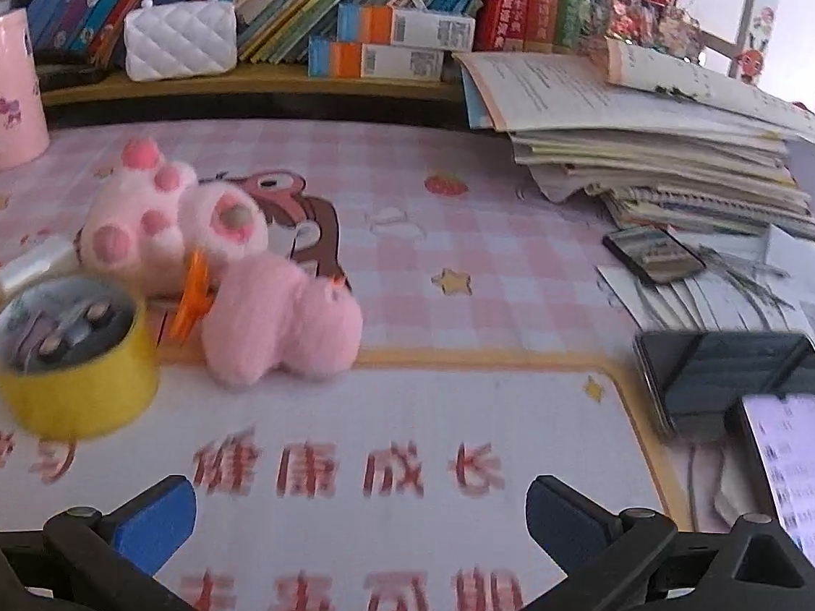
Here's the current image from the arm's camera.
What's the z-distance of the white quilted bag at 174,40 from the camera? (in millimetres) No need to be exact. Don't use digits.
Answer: Four hundred ninety-three millimetres
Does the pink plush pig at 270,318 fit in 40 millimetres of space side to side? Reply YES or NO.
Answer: NO
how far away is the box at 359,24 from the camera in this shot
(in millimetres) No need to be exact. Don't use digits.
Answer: Four hundred ninety-seven millimetres
